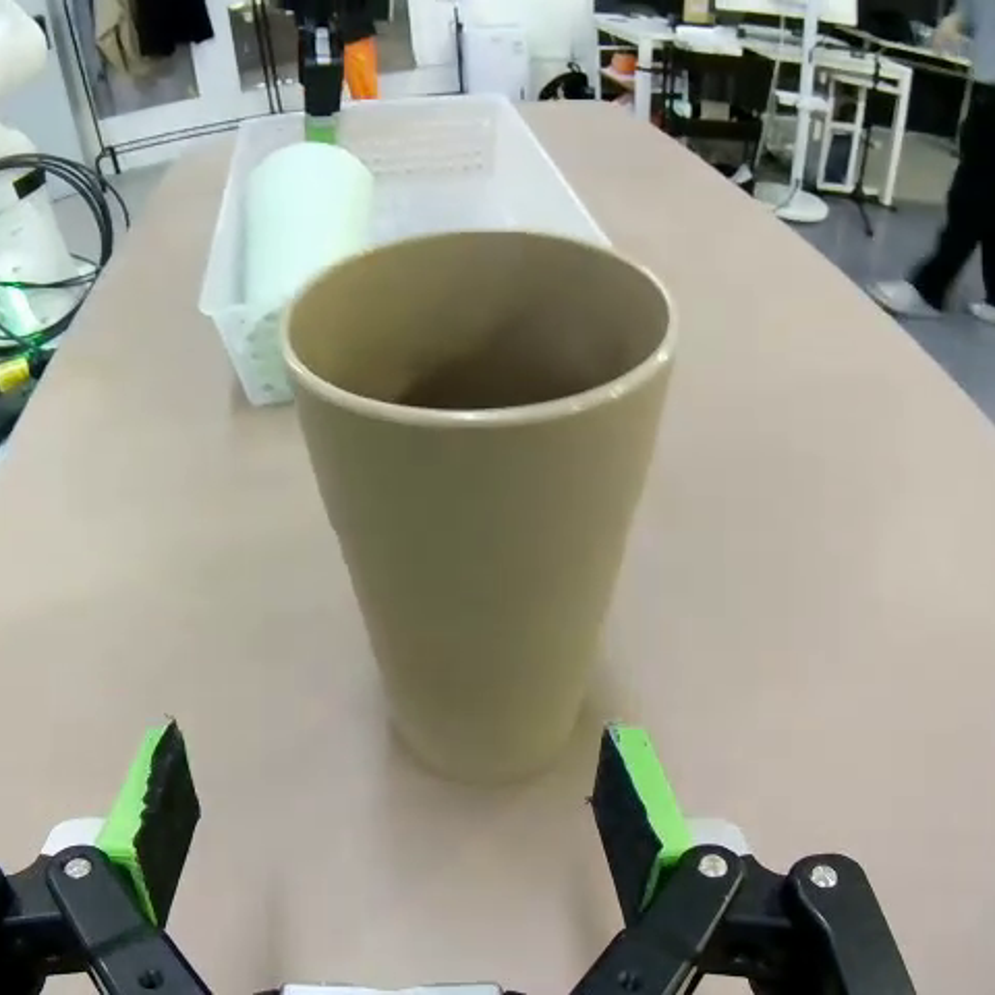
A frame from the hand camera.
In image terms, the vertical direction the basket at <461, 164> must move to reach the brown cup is down.
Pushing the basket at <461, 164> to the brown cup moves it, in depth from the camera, closer
